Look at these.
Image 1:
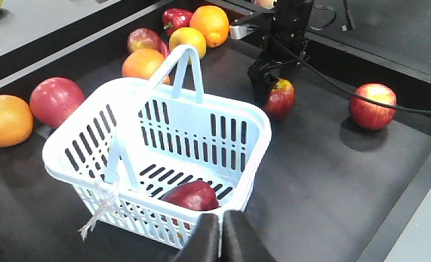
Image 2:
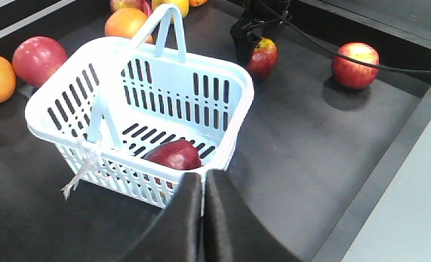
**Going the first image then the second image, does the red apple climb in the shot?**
yes

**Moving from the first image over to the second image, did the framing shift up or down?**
down

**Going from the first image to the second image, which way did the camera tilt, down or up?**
down

